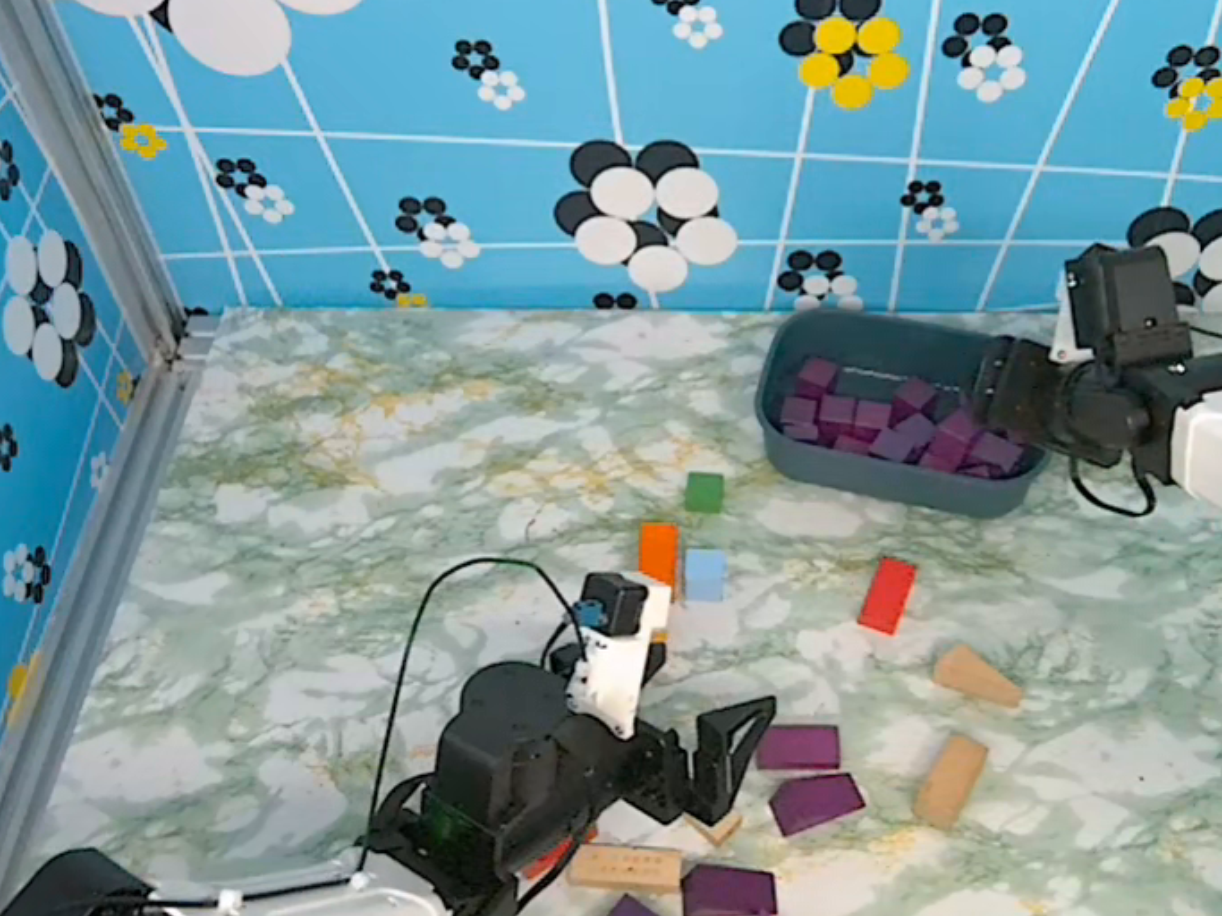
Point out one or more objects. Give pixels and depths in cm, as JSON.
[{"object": "red brick", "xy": [890, 580], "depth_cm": 105.8}]
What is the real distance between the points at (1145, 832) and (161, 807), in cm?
69.5
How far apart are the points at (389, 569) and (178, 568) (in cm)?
17.3
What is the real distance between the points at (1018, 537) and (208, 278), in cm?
77.5
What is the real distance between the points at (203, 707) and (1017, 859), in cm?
60.2
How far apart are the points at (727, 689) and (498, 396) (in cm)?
36.0
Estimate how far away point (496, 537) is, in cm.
108.6
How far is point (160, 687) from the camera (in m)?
0.999
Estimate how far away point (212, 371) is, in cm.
120.4
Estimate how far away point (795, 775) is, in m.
0.952
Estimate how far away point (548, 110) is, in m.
1.101
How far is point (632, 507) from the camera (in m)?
1.104
